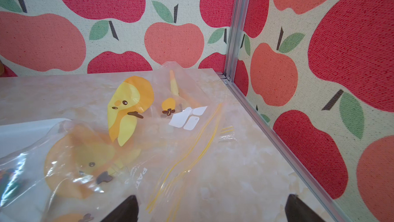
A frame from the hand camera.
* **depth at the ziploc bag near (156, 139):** 279 mm
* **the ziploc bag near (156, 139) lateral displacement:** 100 mm left
